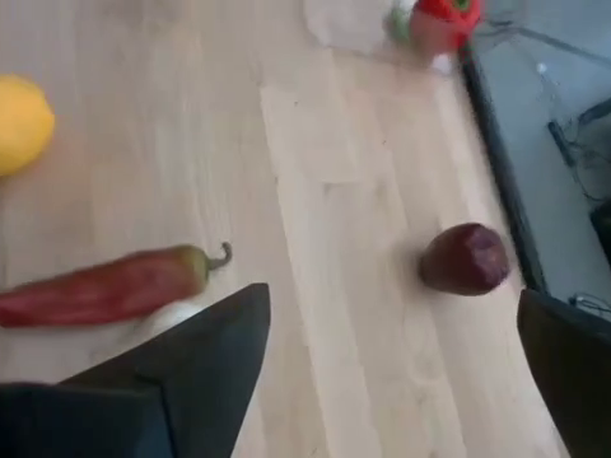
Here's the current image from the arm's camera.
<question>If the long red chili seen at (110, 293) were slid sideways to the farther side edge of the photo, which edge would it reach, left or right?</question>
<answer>Right.</answer>
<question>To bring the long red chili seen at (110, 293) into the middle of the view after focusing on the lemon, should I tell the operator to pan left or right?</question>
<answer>Right.</answer>
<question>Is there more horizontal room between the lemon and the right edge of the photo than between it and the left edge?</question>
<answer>Yes.</answer>
